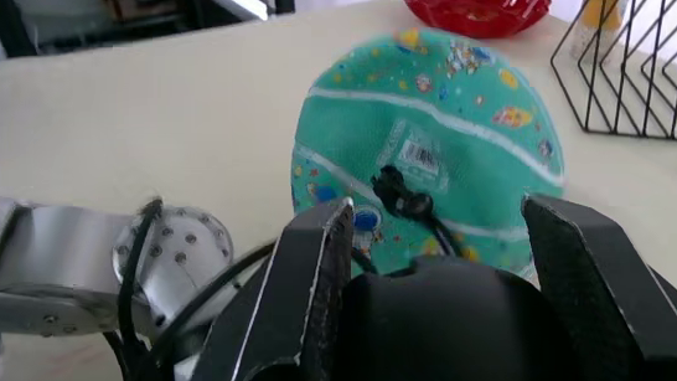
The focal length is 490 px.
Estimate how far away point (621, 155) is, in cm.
48.1
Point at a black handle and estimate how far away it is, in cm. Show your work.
Pixel: (417, 204)
Opposite edges: (375, 176), (459, 244)
Size in pixels = √((459 - 375)² + (244 - 176)²) = 108 px
True size ≈ 6.1 cm
Distance from the camera = focal length · true size / size in pixels = 490 · 6.1 / 108 = 27.7 cm
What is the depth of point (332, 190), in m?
0.297
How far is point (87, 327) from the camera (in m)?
0.231
